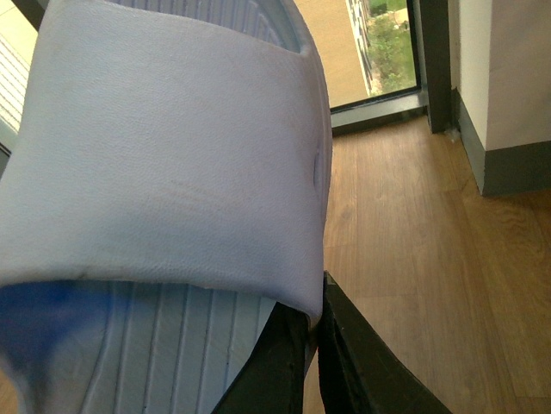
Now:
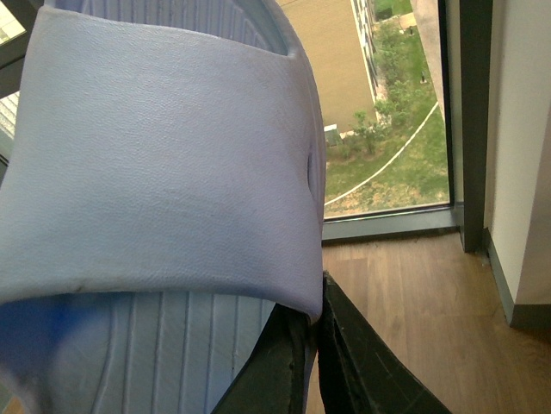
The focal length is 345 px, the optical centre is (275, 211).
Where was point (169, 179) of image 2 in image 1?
moved
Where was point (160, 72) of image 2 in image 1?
moved
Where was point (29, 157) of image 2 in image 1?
moved
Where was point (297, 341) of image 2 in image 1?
on the gripper
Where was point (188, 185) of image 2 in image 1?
moved
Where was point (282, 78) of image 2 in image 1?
moved
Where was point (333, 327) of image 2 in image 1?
on the gripper
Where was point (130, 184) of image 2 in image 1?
moved
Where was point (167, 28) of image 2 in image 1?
moved
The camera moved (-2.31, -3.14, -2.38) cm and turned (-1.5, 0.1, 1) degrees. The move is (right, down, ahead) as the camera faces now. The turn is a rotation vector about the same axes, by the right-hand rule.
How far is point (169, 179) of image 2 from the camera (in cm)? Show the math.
In image 1: it moved, so can't triangulate
Estimated depth ≈ 7.1 cm
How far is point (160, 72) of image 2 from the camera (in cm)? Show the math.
In image 1: it moved, so can't triangulate
Estimated depth ≈ 7.8 cm
